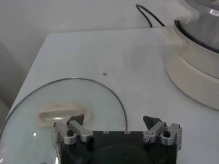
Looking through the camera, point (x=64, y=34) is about 62.6cm away.
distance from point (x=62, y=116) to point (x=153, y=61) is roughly 34.1cm
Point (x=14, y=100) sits 93.9cm from the camera.
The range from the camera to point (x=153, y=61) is 49.4cm.
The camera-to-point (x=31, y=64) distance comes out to 75.0cm.
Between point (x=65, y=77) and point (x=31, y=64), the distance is 41.4cm.
